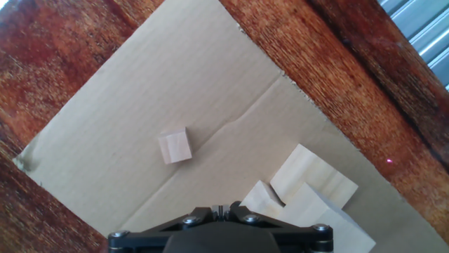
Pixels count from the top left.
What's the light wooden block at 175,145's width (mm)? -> 30 mm
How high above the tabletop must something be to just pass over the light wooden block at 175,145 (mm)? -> 38 mm
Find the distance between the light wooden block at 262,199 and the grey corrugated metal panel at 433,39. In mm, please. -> 288 mm
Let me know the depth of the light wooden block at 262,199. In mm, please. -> 349 mm
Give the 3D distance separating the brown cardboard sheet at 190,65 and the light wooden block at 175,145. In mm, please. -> 93 mm
